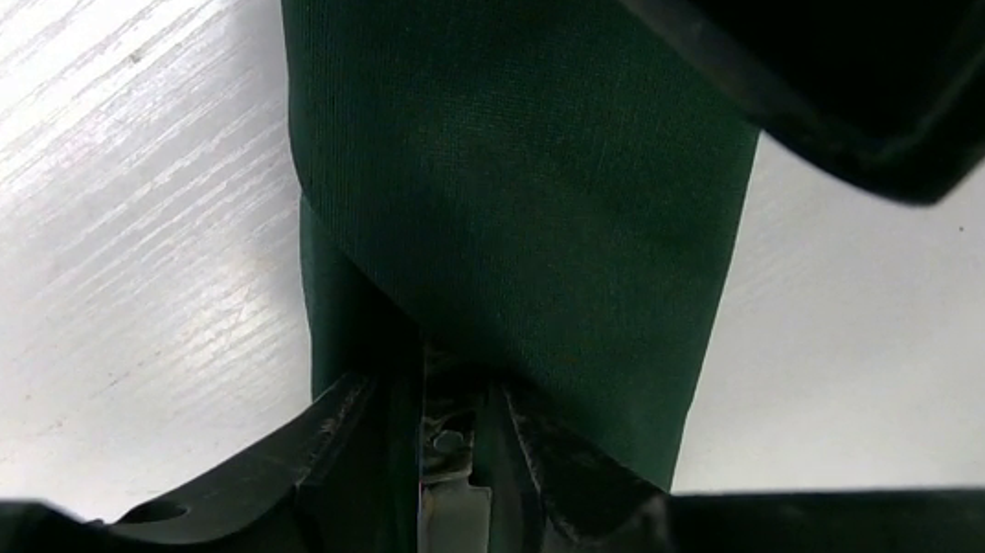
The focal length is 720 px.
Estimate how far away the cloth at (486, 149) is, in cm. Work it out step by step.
Actual span ≈ 9.1 cm
Edges: (290, 97), (738, 216)
Span in pixels = √((738 - 290)² + (216 - 97)²) = 464 px
Distance = focal length · actual span / span in pixels = 720 · 9.1 / 464 = 14.1 cm
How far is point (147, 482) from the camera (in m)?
0.167
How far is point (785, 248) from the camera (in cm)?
15.7
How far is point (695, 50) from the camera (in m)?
0.045
